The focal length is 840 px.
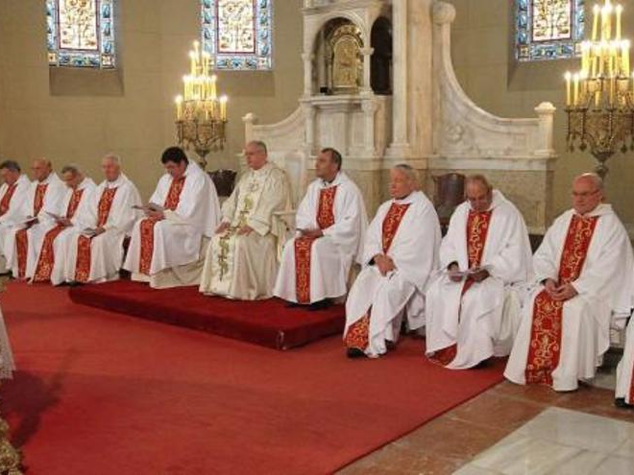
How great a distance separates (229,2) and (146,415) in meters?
10.5

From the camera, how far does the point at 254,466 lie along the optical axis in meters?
4.35

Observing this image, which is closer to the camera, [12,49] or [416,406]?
[416,406]

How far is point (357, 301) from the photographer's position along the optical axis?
6.79 m

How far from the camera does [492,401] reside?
5.50 meters

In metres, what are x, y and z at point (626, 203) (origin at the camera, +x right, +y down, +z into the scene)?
(4.23, -0.46, 11.58)

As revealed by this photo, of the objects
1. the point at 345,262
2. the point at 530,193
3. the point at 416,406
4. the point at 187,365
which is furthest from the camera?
the point at 530,193

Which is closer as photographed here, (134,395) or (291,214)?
(134,395)

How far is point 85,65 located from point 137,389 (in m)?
9.21

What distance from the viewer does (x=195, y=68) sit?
11403 millimetres

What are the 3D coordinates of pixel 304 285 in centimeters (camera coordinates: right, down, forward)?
(-12, 43, 757)

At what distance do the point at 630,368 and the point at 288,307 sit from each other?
328 centimetres

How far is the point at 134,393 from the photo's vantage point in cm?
561

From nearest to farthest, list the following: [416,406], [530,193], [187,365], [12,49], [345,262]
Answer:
[416,406] → [187,365] → [345,262] → [530,193] → [12,49]

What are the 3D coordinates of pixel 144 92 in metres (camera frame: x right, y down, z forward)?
(-2.85, -2.40, 13.88)

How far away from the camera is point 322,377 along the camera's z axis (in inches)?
236

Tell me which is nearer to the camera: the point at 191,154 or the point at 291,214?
the point at 291,214

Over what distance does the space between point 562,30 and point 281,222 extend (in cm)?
600

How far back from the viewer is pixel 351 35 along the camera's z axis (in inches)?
417

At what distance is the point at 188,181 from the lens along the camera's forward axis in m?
9.32

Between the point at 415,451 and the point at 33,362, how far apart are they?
3.27 metres

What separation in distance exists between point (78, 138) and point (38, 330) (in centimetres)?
662

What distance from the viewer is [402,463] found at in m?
4.44
